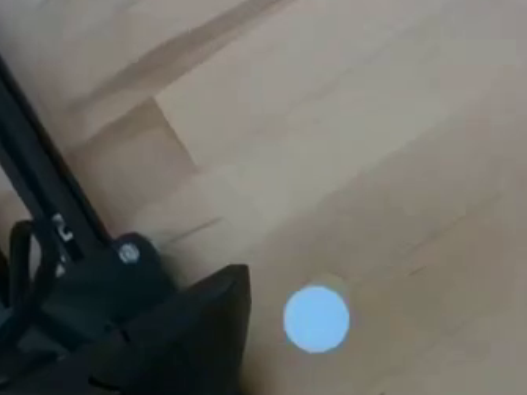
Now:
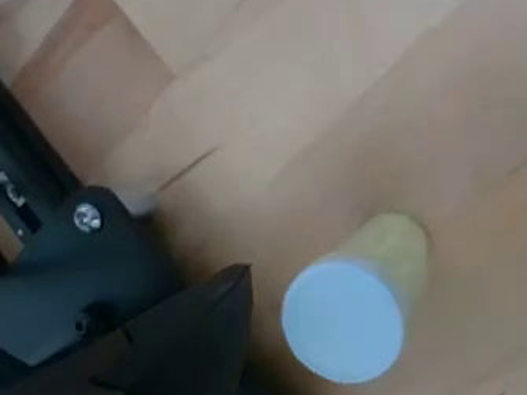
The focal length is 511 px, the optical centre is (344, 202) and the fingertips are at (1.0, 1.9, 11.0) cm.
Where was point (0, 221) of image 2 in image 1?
[51, 249]
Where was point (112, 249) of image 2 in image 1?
[142, 278]
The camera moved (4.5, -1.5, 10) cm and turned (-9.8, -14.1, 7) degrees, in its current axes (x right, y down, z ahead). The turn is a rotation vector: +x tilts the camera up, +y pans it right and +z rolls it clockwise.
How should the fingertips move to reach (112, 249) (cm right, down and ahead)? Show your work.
Same point in image 1: (142, 278)
Lens distortion: small
Corrected for the turn = (142, 278) rotated by (9.8, 14.1, -7) degrees = (283, 203)
Shift in x = 283 - 112 = 171 px
Pixels from centre = 283 - 344 = -61 px
Depth = (focal length * move right - pixels from centre * move ahead) / shift = (511 * 4.5 - (-61) * 10) / 171 = (2299.5 - (-610)) / 171 = 2909.5 / 171 = 17.0 cm
Right of the camera = (x - centre x) * depth / focal length = (112 - 344) * 17.0 / 511 = -7.7 cm
Down from the camera = (y - centre y) * depth / focal length = (249 - 202) * 17.0 / 511 = 1.6 cm
Offset = (right, down, depth) - fingertips = (-7.7, 1.6, 17.0) - (1.0, 1.9, 11.0) = (-8.7, -0.3, 6.0) cm
Between the fingers? no
